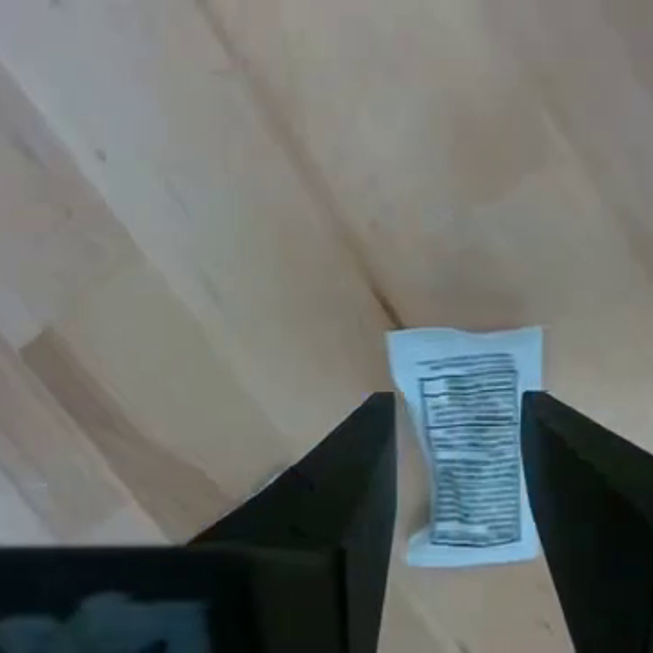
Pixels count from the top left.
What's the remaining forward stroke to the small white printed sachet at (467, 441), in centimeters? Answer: 2.2 centimeters.
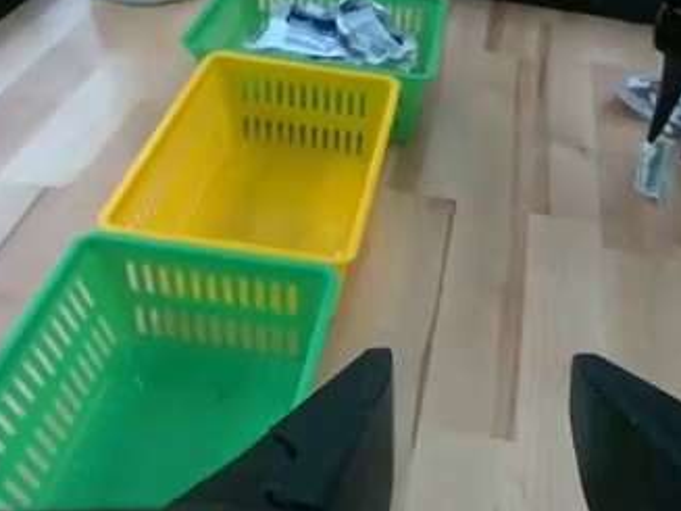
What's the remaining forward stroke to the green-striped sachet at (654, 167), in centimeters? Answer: 33.8 centimeters.
